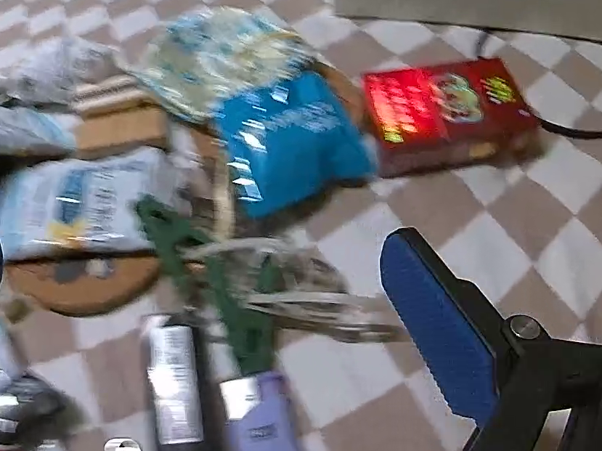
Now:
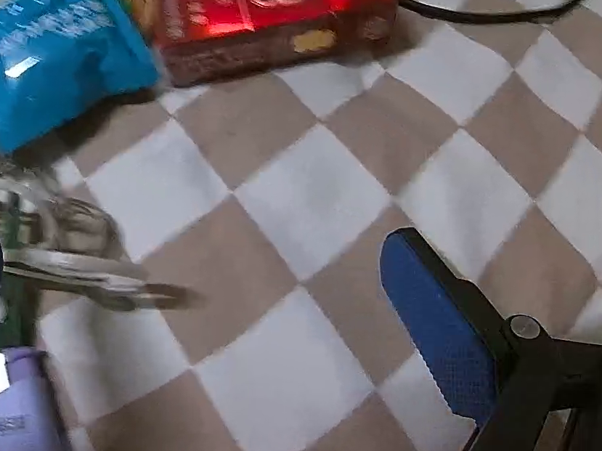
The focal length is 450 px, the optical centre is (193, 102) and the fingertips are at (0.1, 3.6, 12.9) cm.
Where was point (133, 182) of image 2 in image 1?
[354, 247]
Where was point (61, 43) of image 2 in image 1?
[306, 136]
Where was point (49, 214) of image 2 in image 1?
[293, 269]
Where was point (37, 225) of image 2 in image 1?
[281, 277]
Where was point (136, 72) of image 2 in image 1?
[358, 164]
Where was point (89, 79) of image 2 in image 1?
[325, 166]
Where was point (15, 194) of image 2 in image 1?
[267, 252]
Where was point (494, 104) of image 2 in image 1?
[595, 199]
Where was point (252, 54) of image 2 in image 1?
[440, 157]
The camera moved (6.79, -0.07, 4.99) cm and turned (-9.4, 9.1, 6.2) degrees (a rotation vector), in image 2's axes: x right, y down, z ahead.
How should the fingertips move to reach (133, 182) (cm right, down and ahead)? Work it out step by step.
In image 1: (354, 247)
Lens distortion: too large to triangulate
Depth ≈ 15.3 cm
Right of the camera = (x - centre x) × depth / focal length = (133 - 193) × 15.3 / 450 = -2.0 cm
Down from the camera = (y - centre y) × depth / focal length = (182 - 102) × 15.3 / 450 = 2.7 cm
Offset = (right, down, depth) - fingertips = (-2.0, 2.7, 15.3) - (0.1, 3.6, 12.9) = (-2.1, -0.9, 2.4) cm
Would closing now pinch that exact spot? no
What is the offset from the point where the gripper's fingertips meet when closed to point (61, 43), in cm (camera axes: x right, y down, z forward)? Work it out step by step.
In image 1: (306, 136)
Lens distortion: small
Corrected for the turn = (306, 136) rotated by (9.4, -9.1, -6.2) degrees = (232, 54)
Shift in x = 232 - 61 = 171 px
Pixels from centre = 232 - 193 = 39 px
Depth = (focal length × move right - pixels from centre × move ahead) / shift = (450 × 6.79 - 39 × 4.99) / 171 = (3055.5 - 194.61) / 171 = 2860.89 / 171 = 16.7 cm
Right of the camera ≈ -5.1 cm
Down from the camera ≈ -2.3 cm
Offset = (right, down, depth) - fingertips = (-5.1, -2.3, 16.7) - (0.1, 3.6, 12.9) = (-5.2, -5.9, 3.8) cm
Would closing now pinch that exact spot? no
